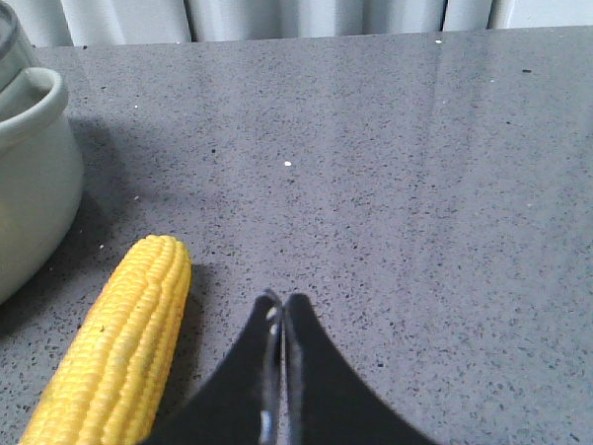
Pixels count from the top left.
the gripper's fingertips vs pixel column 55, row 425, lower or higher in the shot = higher
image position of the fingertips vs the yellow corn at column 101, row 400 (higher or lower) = higher
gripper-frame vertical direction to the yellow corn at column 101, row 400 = down
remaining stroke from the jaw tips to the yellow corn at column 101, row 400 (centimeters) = 6
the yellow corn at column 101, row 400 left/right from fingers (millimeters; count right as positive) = -73
